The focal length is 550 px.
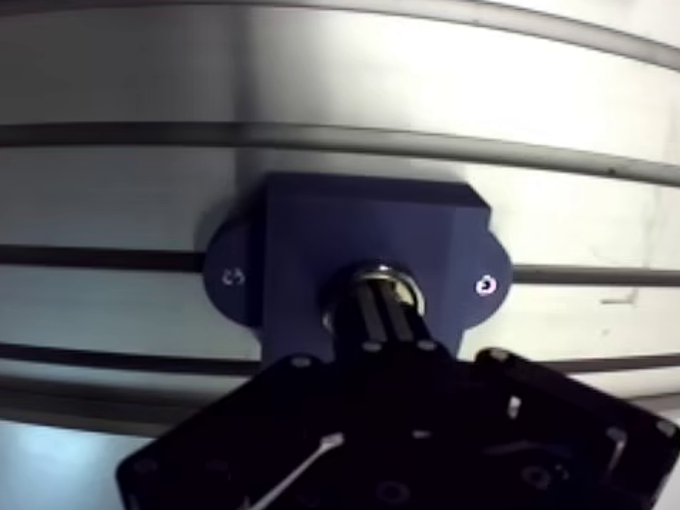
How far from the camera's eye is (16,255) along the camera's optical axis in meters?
0.196

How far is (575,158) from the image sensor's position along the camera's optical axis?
0.205 metres

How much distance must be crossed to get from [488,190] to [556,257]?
4.6 cm

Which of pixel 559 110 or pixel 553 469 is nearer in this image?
pixel 553 469

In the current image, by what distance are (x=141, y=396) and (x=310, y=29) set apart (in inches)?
6.75

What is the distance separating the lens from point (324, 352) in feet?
0.638

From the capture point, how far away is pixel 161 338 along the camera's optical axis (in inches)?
8.50

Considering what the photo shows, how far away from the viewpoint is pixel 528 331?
0.235 m

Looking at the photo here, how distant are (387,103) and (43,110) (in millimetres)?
122

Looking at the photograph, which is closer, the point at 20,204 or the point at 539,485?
the point at 539,485

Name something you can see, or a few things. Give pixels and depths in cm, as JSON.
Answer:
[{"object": "slotted table", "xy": [32, 183], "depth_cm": 18.0}]

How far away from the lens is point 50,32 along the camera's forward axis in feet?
0.516

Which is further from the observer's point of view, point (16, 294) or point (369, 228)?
point (16, 294)

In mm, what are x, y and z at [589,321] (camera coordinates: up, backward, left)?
(-31, -237, -118)

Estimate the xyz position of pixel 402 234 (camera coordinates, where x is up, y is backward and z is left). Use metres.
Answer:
(0.007, -0.180, -0.021)

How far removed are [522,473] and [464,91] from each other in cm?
13.7

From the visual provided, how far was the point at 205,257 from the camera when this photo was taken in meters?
0.193

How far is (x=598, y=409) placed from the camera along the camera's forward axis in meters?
0.114
